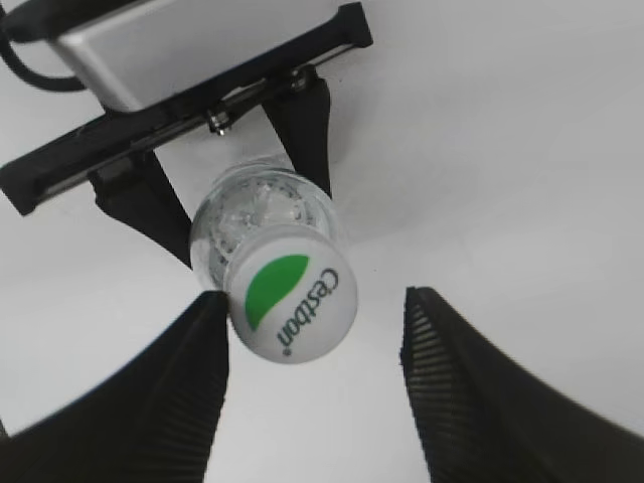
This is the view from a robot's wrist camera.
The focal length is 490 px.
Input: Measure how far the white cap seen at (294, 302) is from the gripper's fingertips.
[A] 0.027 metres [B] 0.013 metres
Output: B
